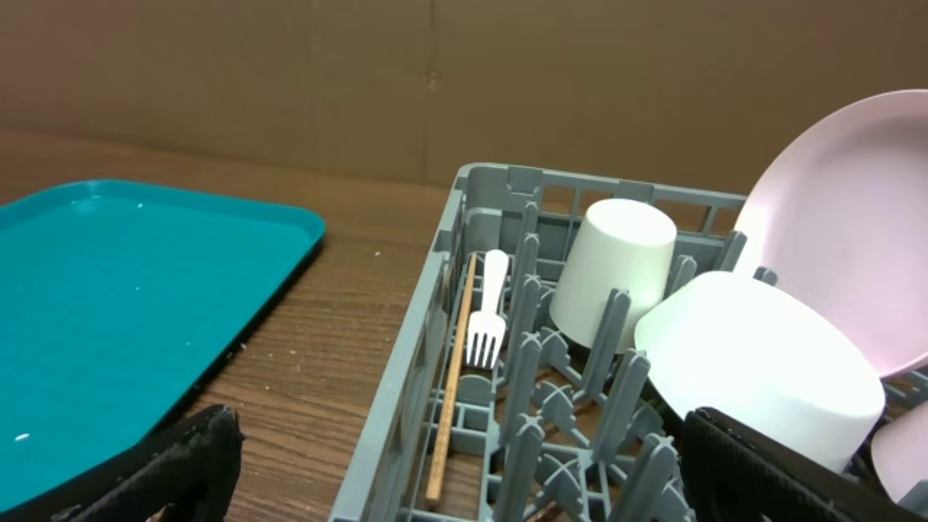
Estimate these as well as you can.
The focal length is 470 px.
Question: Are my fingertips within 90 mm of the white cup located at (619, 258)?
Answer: Nope.

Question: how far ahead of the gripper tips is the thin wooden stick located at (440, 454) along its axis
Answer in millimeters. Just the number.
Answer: 111

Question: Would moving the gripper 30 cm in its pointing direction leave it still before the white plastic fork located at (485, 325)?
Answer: Nope.

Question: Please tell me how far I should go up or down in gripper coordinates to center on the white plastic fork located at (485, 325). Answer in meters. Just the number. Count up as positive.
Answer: -0.104

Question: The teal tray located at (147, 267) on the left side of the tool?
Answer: Yep.

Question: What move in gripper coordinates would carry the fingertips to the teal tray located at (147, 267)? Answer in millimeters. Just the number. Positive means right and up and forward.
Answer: [-273, -104, 291]

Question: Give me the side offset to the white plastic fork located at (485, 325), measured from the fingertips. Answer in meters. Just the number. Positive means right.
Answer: 0.016

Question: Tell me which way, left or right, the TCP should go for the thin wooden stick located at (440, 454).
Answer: left

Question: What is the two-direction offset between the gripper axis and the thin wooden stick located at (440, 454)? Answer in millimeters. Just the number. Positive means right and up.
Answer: [-11, -126]

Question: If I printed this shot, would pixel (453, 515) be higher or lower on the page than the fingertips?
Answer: Lower.

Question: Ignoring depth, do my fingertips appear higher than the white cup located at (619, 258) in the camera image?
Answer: Nope.

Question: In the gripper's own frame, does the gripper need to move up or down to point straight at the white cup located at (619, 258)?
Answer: down

